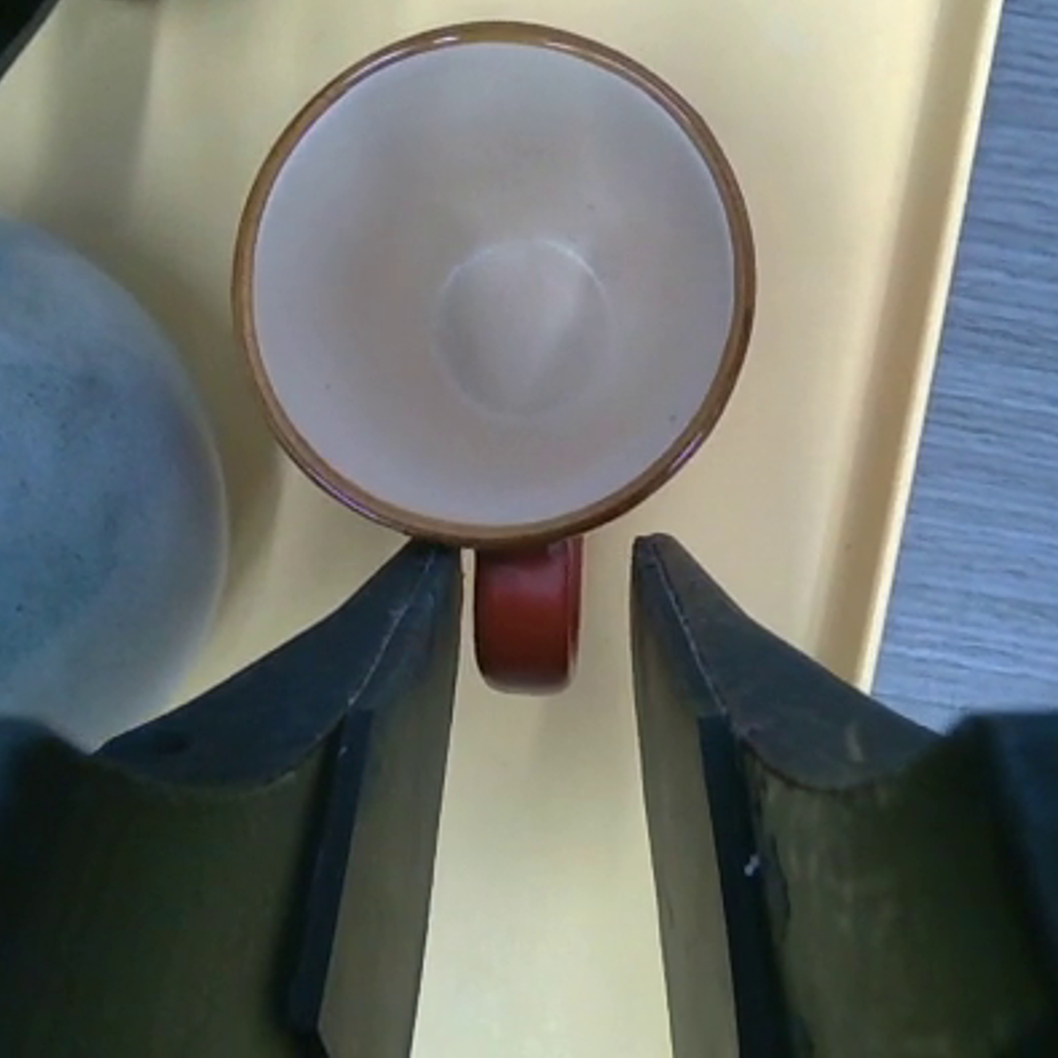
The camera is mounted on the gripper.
the small copper-brown cup width ... 0.060 metres
camera range to the small copper-brown cup ... 0.141 metres
the yellow tray camera depth ... 0.178 metres
